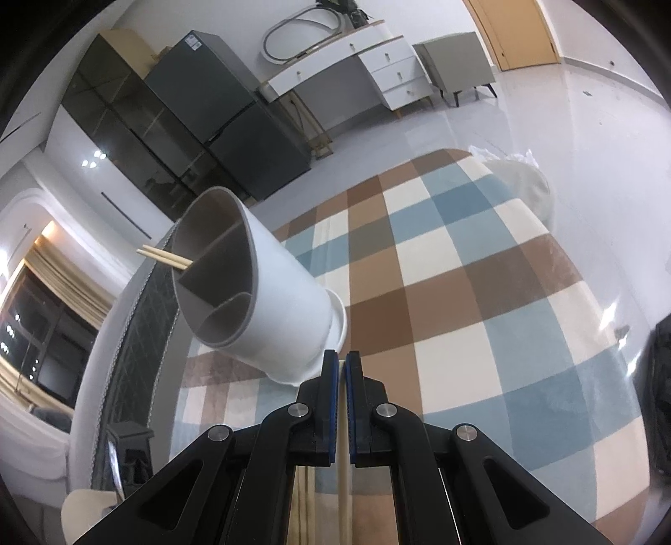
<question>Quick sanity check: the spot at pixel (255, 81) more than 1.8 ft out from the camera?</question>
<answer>Yes</answer>
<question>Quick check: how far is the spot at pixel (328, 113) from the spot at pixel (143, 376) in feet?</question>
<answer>7.1 ft</answer>
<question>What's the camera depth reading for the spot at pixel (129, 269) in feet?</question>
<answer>6.6 ft</answer>
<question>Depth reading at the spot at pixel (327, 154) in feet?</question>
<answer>5.5 ft</answer>
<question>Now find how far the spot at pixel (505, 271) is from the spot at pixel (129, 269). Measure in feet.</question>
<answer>9.7 ft</answer>
